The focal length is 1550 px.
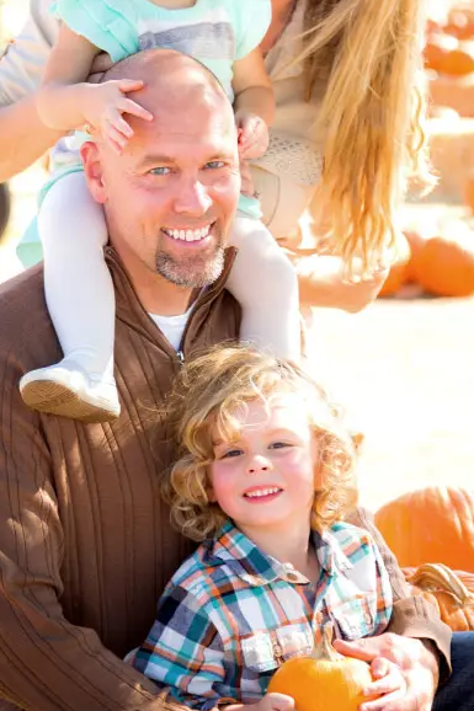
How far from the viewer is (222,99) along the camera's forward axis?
285 centimetres

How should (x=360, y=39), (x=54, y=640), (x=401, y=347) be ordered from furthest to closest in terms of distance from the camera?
1. (x=401, y=347)
2. (x=360, y=39)
3. (x=54, y=640)

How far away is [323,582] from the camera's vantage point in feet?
9.23

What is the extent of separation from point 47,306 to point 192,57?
24.2 inches

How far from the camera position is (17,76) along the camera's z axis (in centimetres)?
351

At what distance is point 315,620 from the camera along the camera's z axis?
276 cm

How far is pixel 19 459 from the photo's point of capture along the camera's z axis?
8.89ft

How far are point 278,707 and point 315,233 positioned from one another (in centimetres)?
174

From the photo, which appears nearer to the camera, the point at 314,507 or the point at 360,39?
the point at 314,507

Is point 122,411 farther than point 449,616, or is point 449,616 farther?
point 449,616

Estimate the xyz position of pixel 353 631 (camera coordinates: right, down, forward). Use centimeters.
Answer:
(21, 50, 283)

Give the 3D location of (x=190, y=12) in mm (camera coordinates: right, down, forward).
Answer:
(-98, -712, 3203)

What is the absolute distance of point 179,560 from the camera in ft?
9.52

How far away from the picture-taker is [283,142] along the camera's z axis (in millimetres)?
3695

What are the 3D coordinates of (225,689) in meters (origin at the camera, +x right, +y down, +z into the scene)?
(-0.02, 0.58, 2.73)

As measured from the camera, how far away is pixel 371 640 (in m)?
2.77

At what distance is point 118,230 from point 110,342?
9.5 inches

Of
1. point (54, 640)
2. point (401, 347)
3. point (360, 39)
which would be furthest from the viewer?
point (401, 347)

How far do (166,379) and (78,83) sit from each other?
63 centimetres

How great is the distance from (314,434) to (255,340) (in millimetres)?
266

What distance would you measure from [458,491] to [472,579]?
56 cm

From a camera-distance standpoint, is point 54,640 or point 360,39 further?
point 360,39

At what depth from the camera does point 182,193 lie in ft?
9.11
